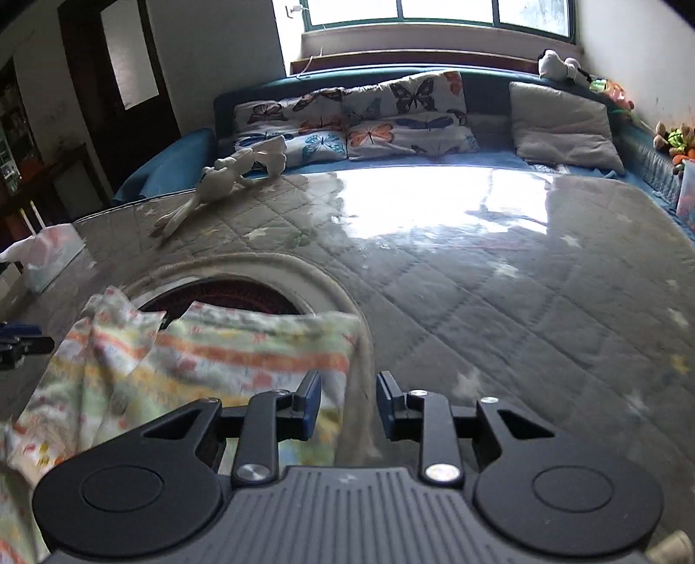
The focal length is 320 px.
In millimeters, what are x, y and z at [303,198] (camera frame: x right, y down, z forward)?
(-56, -128, 389)

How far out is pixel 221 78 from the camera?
1452 millimetres

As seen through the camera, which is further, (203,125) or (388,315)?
(203,125)

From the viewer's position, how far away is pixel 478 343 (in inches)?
8.18

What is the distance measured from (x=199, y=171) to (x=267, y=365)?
5.120 feet

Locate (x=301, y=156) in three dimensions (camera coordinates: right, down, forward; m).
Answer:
(-0.206, -0.638, 1.319)

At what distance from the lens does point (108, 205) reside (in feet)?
6.952

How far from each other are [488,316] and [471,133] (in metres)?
1.469

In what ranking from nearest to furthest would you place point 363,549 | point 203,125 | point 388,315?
point 363,549
point 388,315
point 203,125

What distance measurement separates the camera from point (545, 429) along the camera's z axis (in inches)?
2.65

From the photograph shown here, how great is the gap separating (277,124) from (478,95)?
3.395ft

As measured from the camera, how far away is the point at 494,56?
1402mm

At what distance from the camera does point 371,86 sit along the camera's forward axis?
1309 mm

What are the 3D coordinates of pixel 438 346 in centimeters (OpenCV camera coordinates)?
(6.1, 3.1, 21.1)

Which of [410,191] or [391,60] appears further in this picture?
[391,60]

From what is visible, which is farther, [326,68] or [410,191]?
[326,68]

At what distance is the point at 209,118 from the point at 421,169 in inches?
71.04

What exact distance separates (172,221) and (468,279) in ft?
1.182

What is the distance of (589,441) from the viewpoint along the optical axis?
0.141 metres

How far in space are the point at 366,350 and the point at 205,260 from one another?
0.211 meters

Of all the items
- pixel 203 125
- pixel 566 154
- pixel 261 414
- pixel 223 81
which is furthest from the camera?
pixel 203 125

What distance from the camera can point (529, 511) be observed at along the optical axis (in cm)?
4.0

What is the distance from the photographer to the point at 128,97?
1.755 meters
